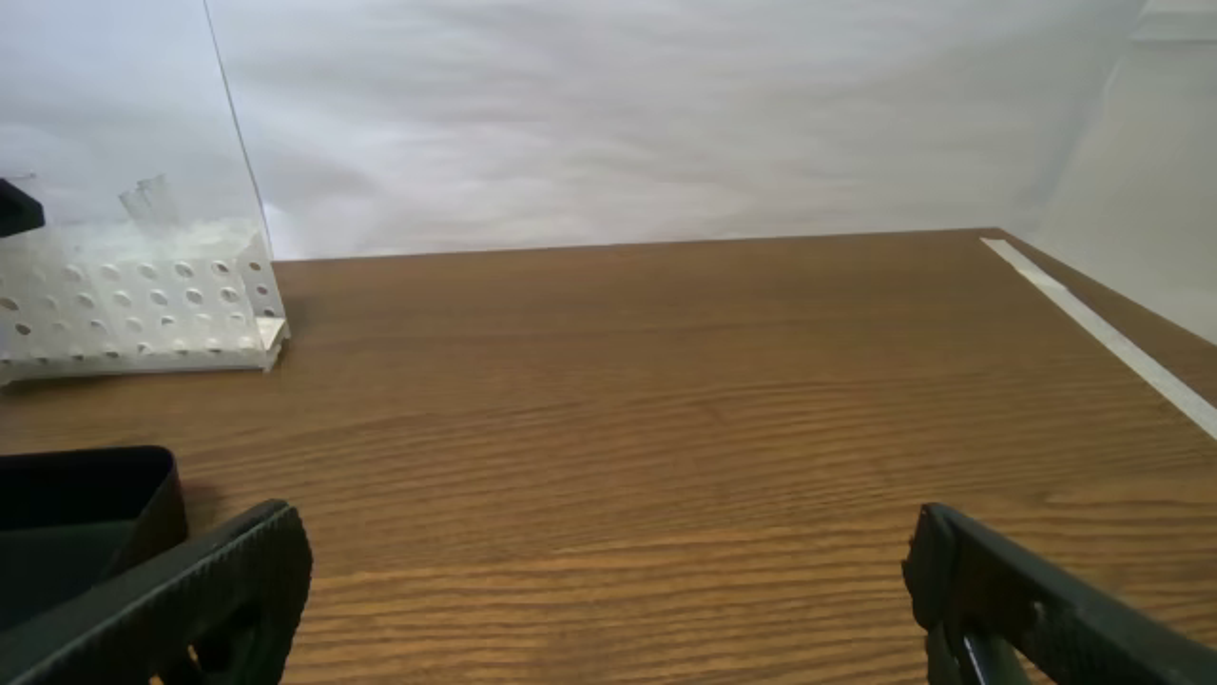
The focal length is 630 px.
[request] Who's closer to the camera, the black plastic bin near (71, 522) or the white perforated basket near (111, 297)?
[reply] The black plastic bin
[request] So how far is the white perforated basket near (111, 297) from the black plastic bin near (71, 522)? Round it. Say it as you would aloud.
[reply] Six inches
